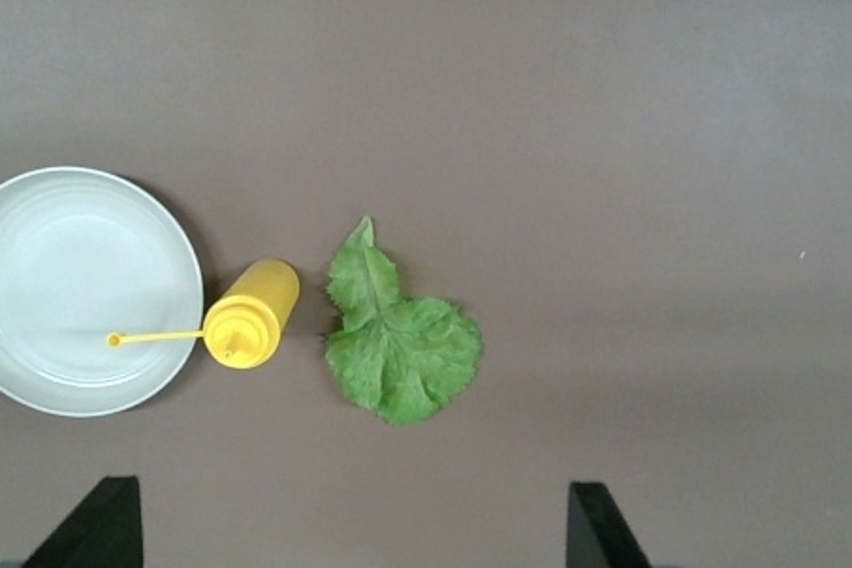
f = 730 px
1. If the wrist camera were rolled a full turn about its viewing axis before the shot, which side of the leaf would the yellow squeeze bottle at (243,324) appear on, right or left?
Left.
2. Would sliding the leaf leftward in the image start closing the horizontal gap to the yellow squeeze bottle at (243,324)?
Yes.
